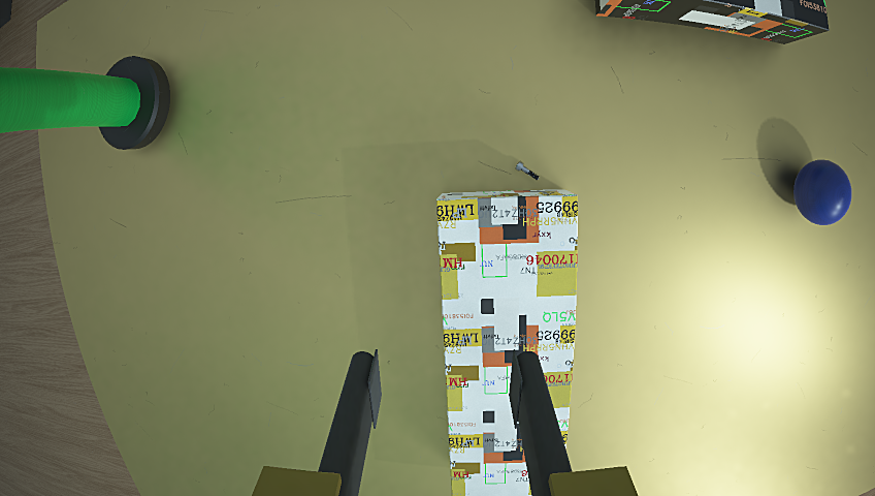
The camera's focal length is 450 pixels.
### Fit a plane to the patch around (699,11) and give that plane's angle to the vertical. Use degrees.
0°

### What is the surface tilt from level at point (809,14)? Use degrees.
0°

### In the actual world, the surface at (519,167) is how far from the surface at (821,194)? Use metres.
0.256 metres

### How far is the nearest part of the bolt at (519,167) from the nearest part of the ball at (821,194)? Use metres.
0.230 metres

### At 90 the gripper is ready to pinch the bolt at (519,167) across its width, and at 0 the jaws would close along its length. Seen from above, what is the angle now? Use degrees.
33°

